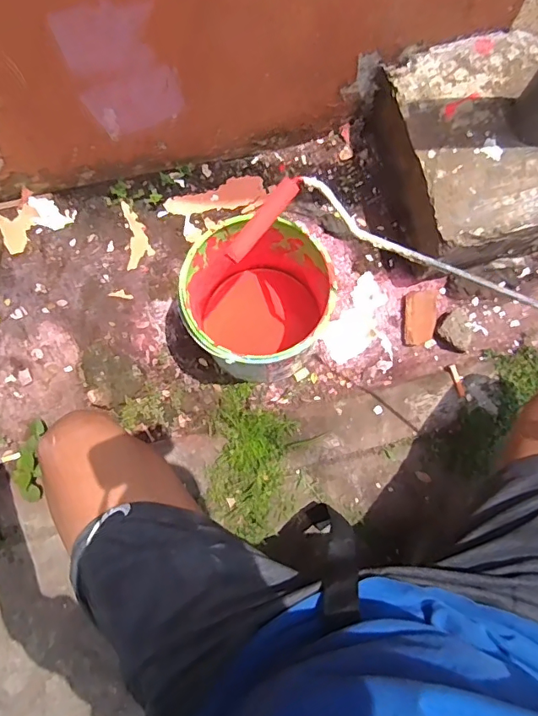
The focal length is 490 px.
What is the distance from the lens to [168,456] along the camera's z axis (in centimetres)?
71.9

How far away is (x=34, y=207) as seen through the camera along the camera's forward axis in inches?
31.84

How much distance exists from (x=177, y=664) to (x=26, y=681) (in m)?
0.387

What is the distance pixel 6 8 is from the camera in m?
0.503

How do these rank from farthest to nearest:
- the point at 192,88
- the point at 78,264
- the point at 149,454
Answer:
1. the point at 78,264
2. the point at 192,88
3. the point at 149,454

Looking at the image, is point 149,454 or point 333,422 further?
point 333,422

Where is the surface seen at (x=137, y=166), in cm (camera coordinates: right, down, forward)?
(-20.9, -30.4, 78.1)

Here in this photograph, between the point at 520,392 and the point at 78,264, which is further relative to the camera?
the point at 78,264

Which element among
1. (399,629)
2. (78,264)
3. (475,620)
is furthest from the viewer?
(78,264)

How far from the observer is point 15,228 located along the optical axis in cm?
80.1

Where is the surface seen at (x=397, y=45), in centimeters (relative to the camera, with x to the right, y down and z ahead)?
(17.2, -41.8, 66.1)

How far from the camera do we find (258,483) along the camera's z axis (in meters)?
0.694

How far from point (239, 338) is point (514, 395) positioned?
41.0 cm

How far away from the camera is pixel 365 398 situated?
0.726 metres

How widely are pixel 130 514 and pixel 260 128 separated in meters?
0.601

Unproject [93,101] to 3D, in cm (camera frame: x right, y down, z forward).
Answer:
(-23.0, -33.5, 64.2)

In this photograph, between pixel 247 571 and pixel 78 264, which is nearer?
pixel 247 571

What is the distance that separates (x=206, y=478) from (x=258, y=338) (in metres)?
0.217

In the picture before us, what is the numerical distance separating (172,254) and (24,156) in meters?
0.250

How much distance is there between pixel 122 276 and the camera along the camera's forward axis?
791 millimetres

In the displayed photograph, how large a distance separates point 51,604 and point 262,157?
0.743m

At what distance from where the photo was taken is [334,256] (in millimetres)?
789

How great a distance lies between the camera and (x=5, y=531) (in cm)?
70.1
